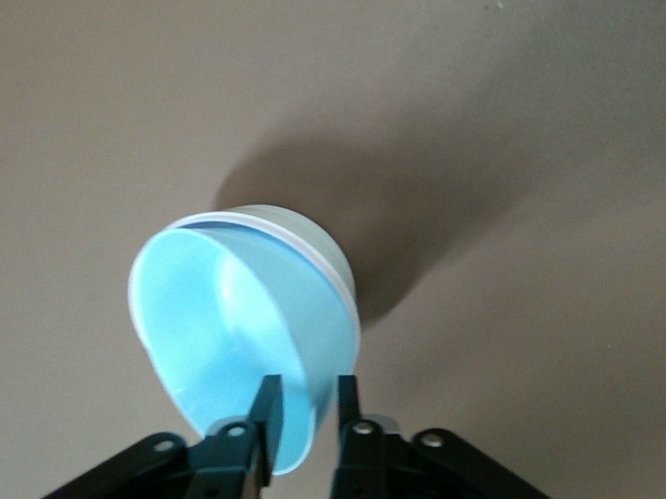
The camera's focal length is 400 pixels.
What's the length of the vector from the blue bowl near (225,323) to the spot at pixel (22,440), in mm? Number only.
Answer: 313
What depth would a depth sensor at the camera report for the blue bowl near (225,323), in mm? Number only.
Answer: 225
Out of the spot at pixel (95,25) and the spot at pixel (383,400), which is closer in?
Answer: spot at pixel (95,25)
